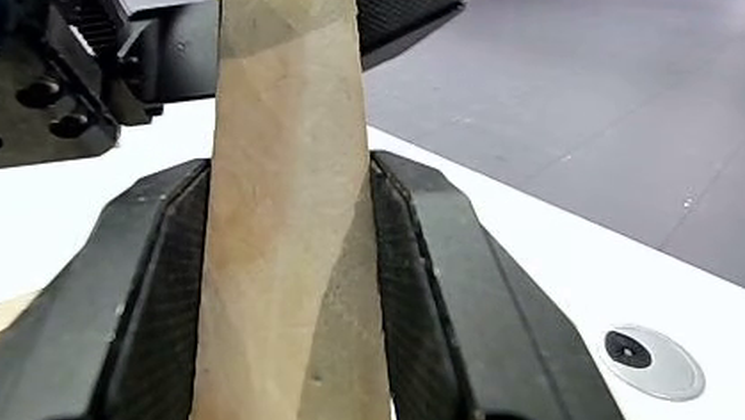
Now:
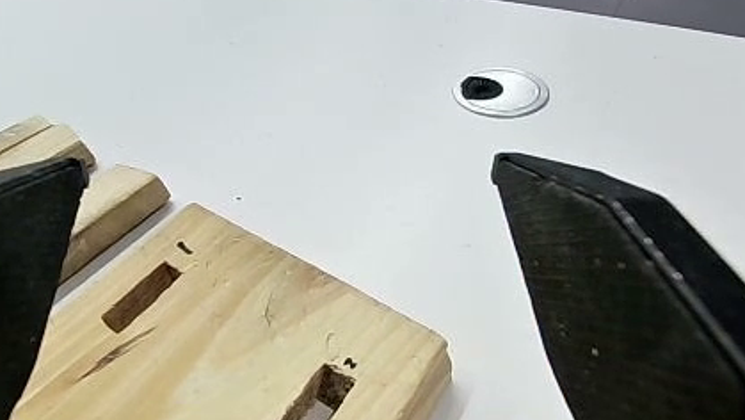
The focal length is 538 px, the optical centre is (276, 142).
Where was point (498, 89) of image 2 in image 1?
[647, 357]
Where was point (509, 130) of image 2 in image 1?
[672, 416]
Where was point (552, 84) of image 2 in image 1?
[702, 366]
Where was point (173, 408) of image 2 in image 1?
out of view
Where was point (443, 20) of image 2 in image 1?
[576, 250]
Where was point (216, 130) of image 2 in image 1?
hidden
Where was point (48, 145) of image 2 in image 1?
hidden
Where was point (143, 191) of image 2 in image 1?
hidden
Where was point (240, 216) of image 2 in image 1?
out of view
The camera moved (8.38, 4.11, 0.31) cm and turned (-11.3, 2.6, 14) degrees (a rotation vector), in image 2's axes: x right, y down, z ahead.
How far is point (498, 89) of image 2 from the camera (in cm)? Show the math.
In image 1: (647, 357)
Lens distortion: small
Corrected for the turn = (647, 357) rotated by (11.3, -2.6, -14) degrees = (624, 153)
Shift in x = 624 − 498 = 126 px
Pixels from centre = 624 − 276 = 348 px
Depth = (focal length × move right − pixels from centre × move ahead) ÷ shift = (538 × 8.38 − 348 × 0.31) ÷ 126 = (4508.44 − 107.88) ÷ 126 = 4400.56 ÷ 126 = 34.9 cm
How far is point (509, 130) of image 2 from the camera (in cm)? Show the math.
In image 1: (672, 416)
Lens distortion: small
Corrected for the turn = (672, 416) rotated by (11.3, -2.6, -14) degrees = (651, 199)
Shift in x = 651 − 509 = 142 px
Pixels from centre = 651 − 276 = 375 px
Depth = (focal length × move right − pixels from centre × move ahead) ÷ shift = (538 × 8.38 − 375 × 0.31) ÷ 142 = (4508.44 − 116.25) ÷ 142 = 4392.19 ÷ 142 = 30.9 cm
